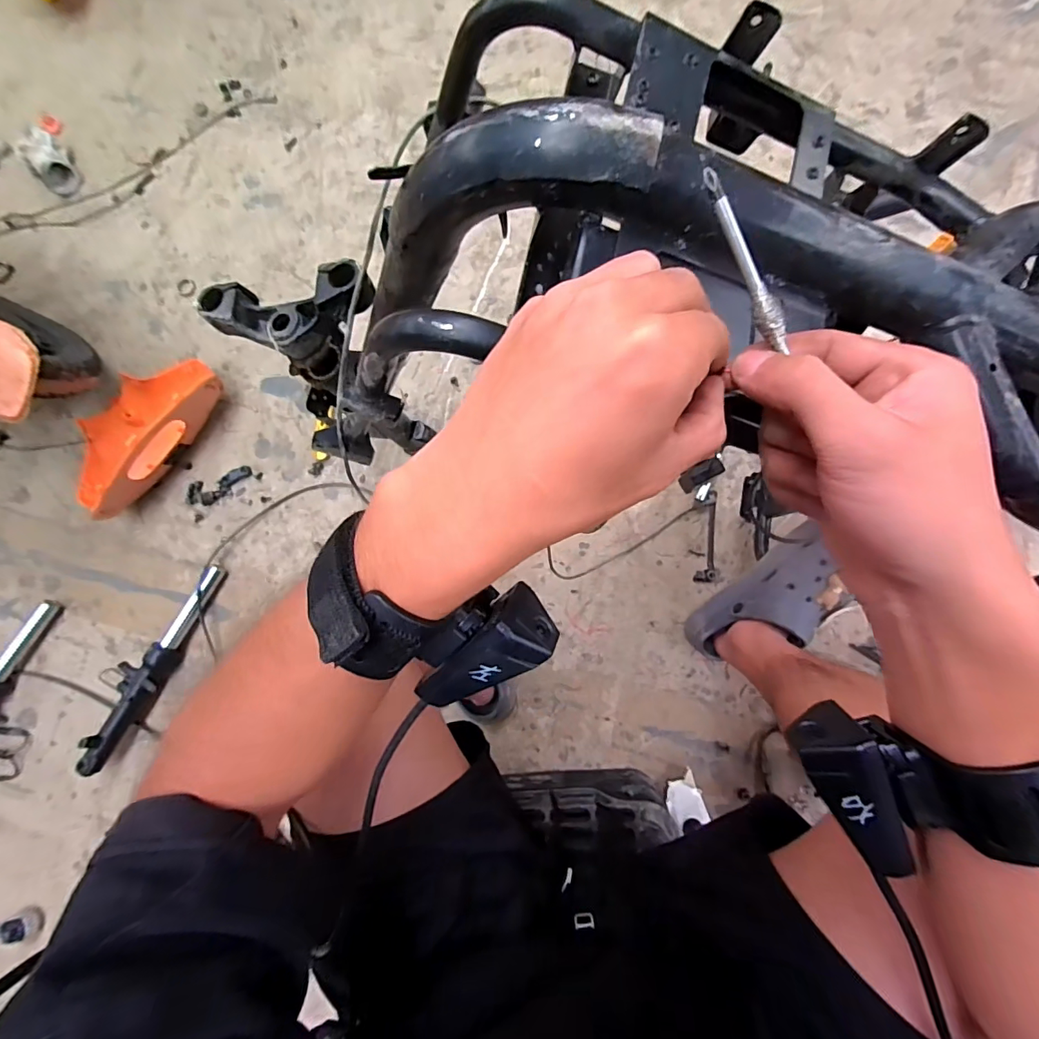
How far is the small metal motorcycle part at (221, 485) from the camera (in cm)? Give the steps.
Edges: (185, 498), (252, 476)
Actual size ≈ 11.7 cm
Apparent size = √((252 - 185)² + (498 - 476)²) = 71 px
Focal length ≈ 470 px
Distance = focal length · actual size / apparent size = 470 · 11.7 / 71 = 77.5 cm
